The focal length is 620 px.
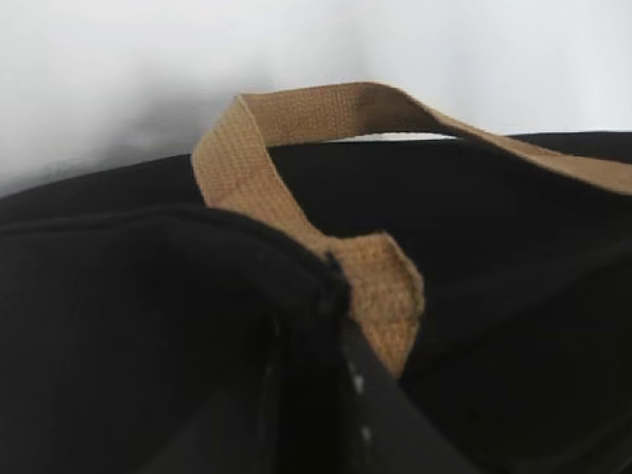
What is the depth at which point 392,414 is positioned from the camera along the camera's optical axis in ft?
0.280

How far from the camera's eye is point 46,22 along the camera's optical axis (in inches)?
9.39

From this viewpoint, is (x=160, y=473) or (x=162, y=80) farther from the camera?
(x=162, y=80)

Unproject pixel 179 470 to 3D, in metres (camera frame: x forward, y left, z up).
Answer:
(0.072, 0.015, -0.026)

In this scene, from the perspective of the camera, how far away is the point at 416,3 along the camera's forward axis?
0.358 m

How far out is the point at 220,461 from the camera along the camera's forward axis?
7.4cm

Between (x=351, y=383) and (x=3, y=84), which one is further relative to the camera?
(x=3, y=84)

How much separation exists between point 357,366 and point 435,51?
12.05 inches

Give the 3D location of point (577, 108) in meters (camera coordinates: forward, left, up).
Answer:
(0.459, -0.191, 0.094)

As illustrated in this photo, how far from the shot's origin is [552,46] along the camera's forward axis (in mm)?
440

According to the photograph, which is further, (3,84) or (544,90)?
(544,90)

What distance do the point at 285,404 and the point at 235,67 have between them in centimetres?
21.6

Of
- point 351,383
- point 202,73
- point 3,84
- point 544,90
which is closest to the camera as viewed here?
point 351,383

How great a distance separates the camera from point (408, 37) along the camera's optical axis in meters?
0.354

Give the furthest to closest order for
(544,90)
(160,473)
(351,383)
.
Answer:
(544,90) > (351,383) > (160,473)

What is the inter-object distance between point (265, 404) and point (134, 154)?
0.195 m

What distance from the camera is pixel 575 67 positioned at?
1.499 ft

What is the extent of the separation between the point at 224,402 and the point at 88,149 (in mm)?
189

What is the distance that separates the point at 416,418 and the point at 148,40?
22.4 cm

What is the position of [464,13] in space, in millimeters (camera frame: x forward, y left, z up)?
(383, -92, 138)

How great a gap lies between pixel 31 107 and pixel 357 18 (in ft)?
0.580

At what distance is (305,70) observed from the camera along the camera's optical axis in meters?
0.311

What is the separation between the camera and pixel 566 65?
45.0cm
